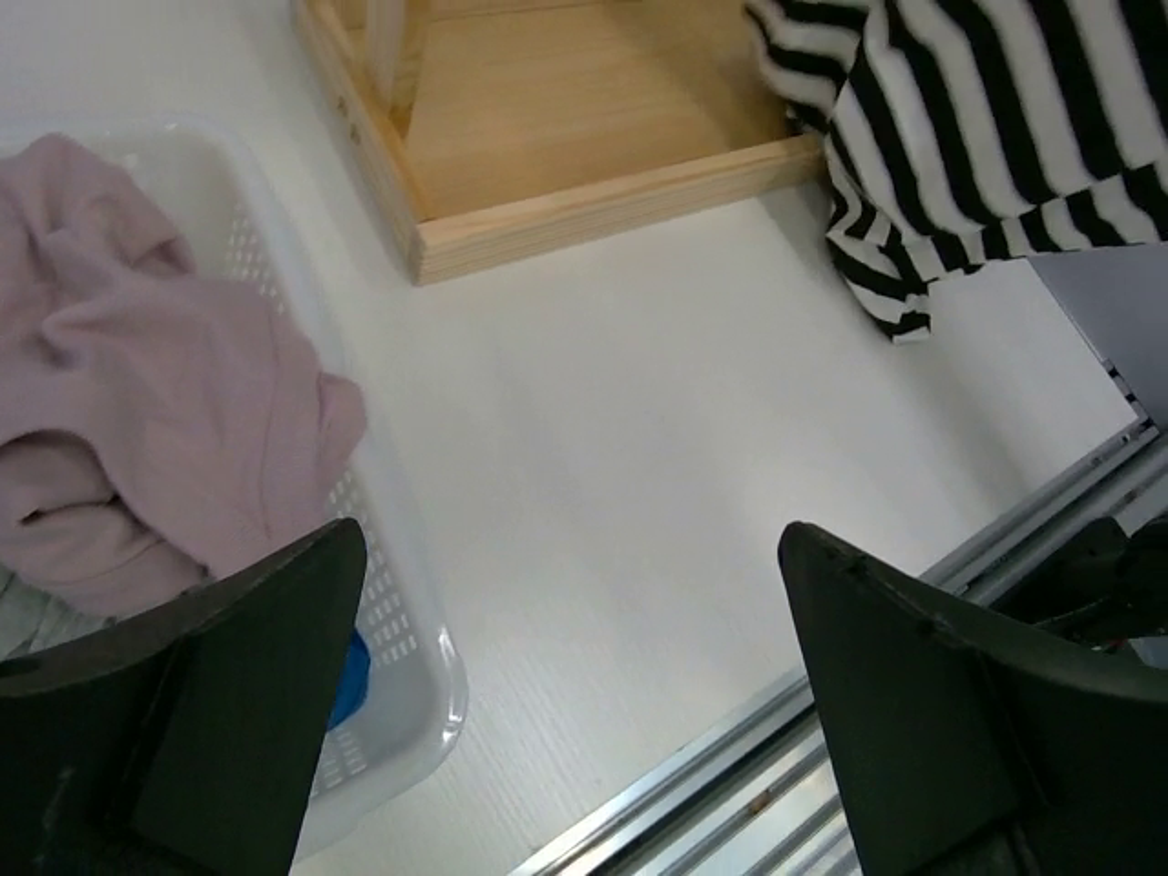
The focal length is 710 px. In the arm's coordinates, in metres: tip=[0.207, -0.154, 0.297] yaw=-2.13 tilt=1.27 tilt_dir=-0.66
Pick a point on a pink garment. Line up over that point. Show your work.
Pink garment: pixel (179, 437)
Going straight down, the gripper lands at: (448, 639)
Gap right in the image ≈ -0.113 m
Gap up in the image ≈ 0.062 m
Image right, in the arm's axes = (cos(yaw), sin(yaw)) = (cos(-2.13), sin(-2.13)) = (-0.531, -0.848)
Image up, in the arm's axes = (-sin(yaw), cos(yaw)) = (0.848, -0.531)
Move = gap right × image right + gap up × image up = -0.113 × (-0.531, -0.848) + 0.062 × (0.848, -0.531) = (0.113, 0.063) m
Target = tip + move = (0.207, -0.154) + (0.113, 0.063) = (0.320, -0.091) m
Length of the move = √(0.113² + 0.063²) = 0.129 m
Lined up already (within 0.02 m)? 0.129 ≥ 0.02, so no
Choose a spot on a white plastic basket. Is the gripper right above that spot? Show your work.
White plastic basket: pixel (201, 174)
Going straight down, the gripper lands at: (448, 639)
Gap right in the image ≈ -0.147 m
Gap up in the image ≈ 0.229 m
Image right, in the arm's axes = (cos(yaw), sin(yaw)) = (cos(-2.13), sin(-2.13)) = (-0.531, -0.848)
Image up, in the arm's axes = (-sin(yaw), cos(yaw)) = (0.848, -0.531)
Move = gap right × image right + gap up × image up = -0.147 × (-0.531, -0.848) + 0.229 × (0.848, -0.531) = (0.272, 0.003) m
Target = tip + move = (0.207, -0.154) + (0.272, 0.003) = (0.479, -0.151) m
Length of the move = √(0.272² + 0.003²) = 0.272 m
Lined up (within 0.02 m)? 0.272 ≥ 0.02, so no
